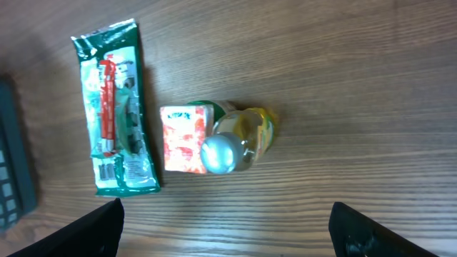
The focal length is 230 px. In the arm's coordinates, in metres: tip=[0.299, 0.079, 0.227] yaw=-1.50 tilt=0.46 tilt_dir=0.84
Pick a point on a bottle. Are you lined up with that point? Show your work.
Bottle: pixel (238, 143)
Going straight down, the gripper lands at: (283, 136)
Error right in the picture ≈ -0.021 m
Error up in the picture ≈ 0.014 m, after correcting for the viewing angle (in raw pixels, the point is below the landing spot)
Picture right, in the arm's axes = (cos(yaw), sin(yaw)) = (cos(-1.50), sin(-1.50)) = (0.071, -0.997)
Picture up, in the arm's axes = (-sin(yaw), cos(yaw)) = (0.997, 0.071)
Move = error right × picture right + error up × picture up = -0.021 × (0.071, -0.997) + 0.014 × (0.997, 0.071) = (0.012, 0.022) m
New position = tip + move = (0.299, 0.079) + (0.012, 0.022) = (0.311, 0.101) m
Length of the move = √(0.012² + 0.022²) = 0.025 m
Lined up (within 0.02 m)? 0.025 ≥ 0.02, so no
